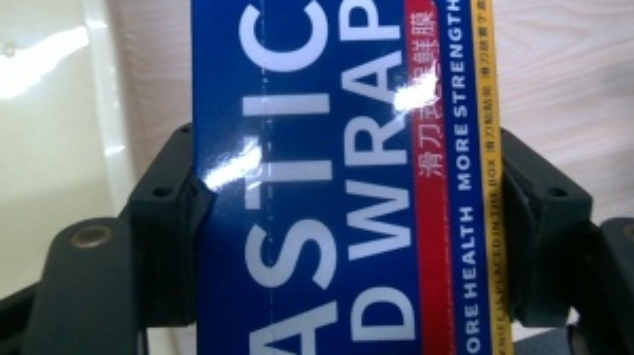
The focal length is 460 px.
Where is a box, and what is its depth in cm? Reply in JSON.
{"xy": [351, 258], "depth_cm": 7.9}
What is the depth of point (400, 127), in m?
0.081
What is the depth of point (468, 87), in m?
0.083
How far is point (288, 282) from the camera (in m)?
0.078
